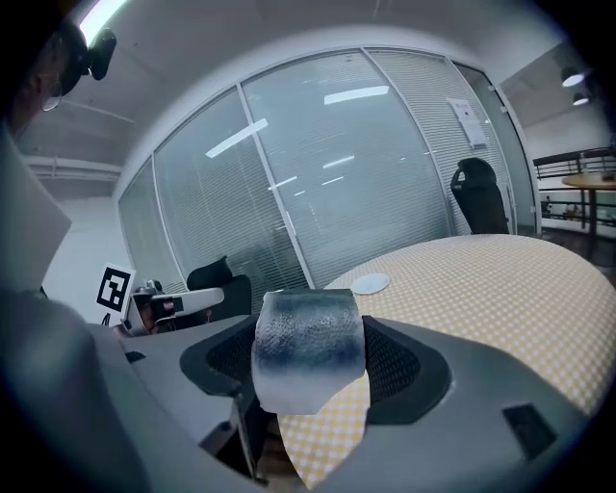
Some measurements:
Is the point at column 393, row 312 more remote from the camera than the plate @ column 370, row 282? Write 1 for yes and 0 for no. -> 0
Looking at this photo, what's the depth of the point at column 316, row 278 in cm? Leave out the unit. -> 93.6
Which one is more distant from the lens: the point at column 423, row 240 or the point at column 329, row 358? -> point at column 423, row 240
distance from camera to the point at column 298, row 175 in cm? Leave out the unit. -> 83.8
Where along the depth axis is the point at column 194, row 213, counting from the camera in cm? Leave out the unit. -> 94.5
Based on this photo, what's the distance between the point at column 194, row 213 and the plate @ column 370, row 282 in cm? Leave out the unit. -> 126.0
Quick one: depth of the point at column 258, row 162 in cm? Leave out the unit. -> 84.7
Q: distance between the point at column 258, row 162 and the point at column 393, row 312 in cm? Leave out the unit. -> 104.8
